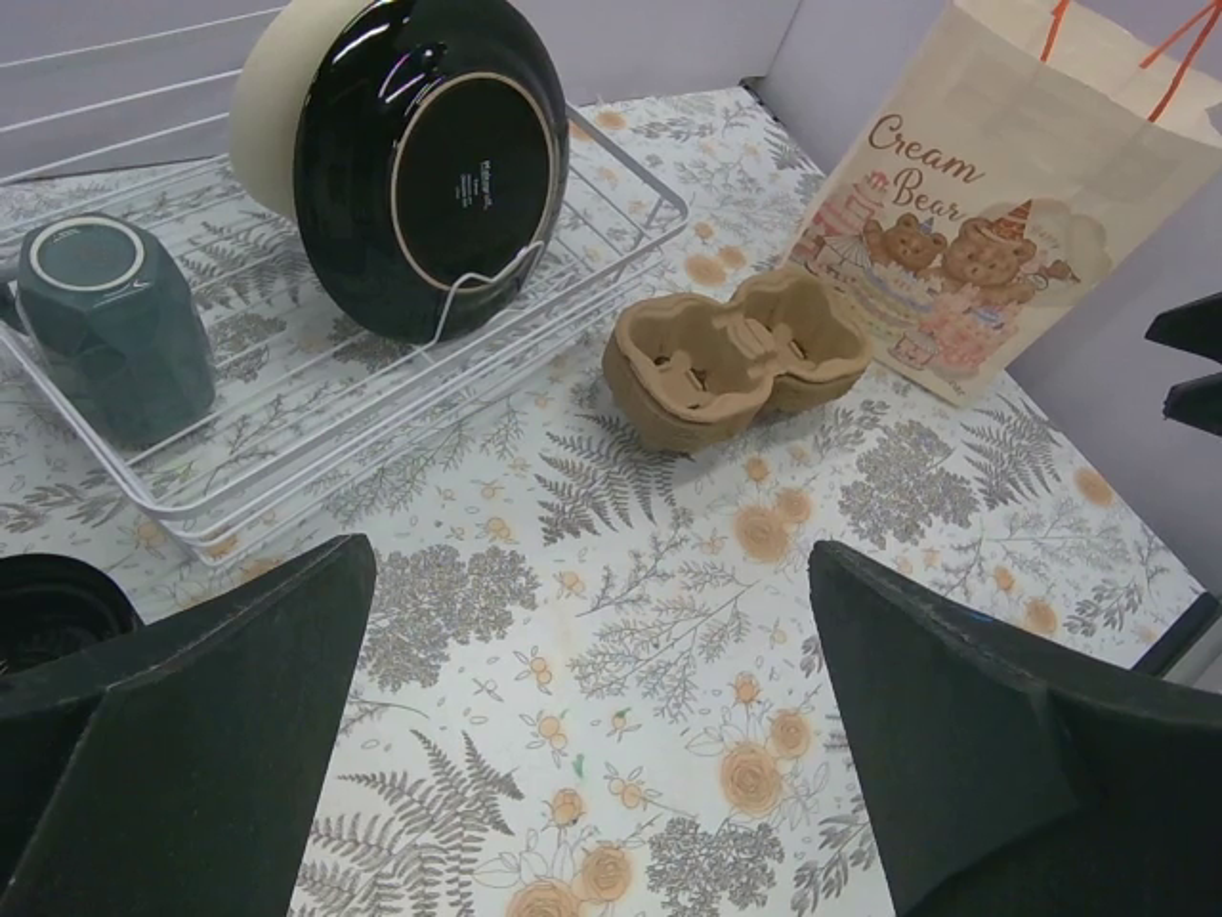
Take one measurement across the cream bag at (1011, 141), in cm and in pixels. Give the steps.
Actual size ~ 20.9 cm
Opposite edges: (922, 46), (1120, 258)
Apparent size = sqrt((1120 - 922)**2 + (258 - 46)**2) = 290 px
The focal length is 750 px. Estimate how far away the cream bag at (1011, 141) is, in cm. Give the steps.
Depth = focal length * actual size / apparent size = 750 * 20.9 / 290 = 54.1 cm
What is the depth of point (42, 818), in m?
0.062
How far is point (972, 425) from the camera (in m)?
0.680
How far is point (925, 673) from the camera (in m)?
0.097
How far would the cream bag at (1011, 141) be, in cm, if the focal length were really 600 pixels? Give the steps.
Depth = focal length * actual size / apparent size = 600 * 20.9 / 290 = 43.2 cm
